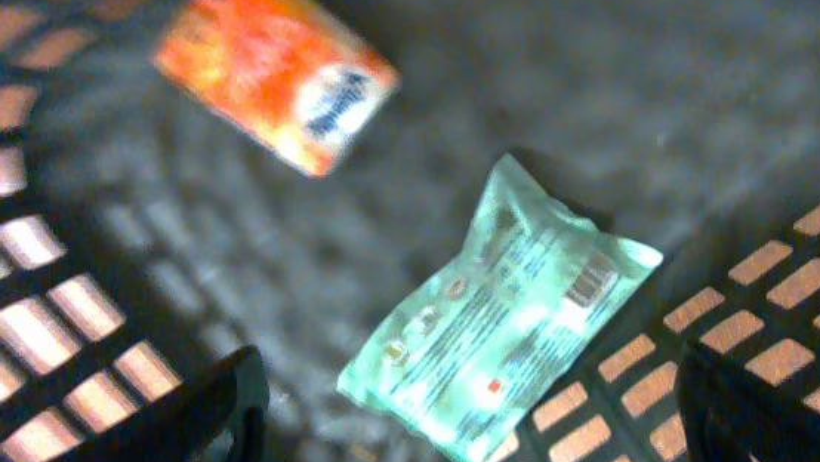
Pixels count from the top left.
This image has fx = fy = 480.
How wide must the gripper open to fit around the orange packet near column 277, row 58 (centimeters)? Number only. 7.6
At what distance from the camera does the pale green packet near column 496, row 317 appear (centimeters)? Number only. 20.0
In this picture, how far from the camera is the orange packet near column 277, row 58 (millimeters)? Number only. 174
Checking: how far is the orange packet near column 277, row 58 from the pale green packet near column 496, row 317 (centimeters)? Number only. 13.1
